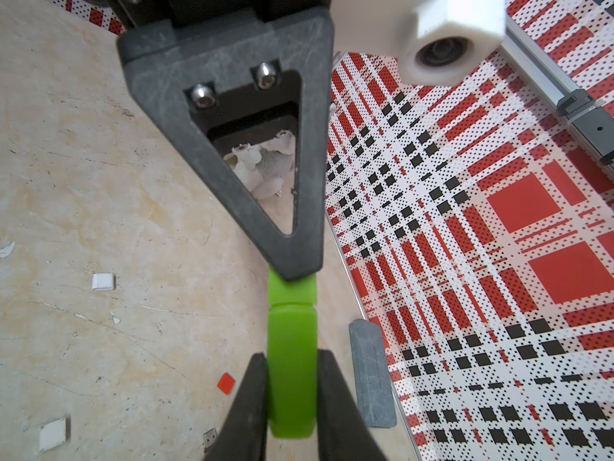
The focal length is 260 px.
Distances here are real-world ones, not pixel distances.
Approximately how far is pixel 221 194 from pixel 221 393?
1.035 feet

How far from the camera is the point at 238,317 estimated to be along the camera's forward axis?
1.231 ft

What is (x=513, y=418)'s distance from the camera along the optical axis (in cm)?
45.3

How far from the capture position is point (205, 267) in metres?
0.374

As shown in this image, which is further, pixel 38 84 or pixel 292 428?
pixel 38 84

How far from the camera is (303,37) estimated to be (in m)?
0.079

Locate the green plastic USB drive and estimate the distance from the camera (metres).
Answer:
(292, 330), 0.088 metres

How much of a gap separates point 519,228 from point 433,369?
0.295 meters

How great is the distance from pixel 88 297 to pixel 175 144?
286 millimetres

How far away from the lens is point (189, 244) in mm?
373

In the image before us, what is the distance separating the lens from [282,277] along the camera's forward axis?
0.291 ft

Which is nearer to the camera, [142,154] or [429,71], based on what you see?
[429,71]

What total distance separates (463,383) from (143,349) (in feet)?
1.779

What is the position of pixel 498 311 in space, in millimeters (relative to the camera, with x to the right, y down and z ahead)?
(328, 130, 471)

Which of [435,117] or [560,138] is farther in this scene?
[435,117]

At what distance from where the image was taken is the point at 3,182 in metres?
0.253

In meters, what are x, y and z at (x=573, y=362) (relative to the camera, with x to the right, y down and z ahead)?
(0.388, 0.180, 0.408)

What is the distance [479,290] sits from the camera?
1.608ft
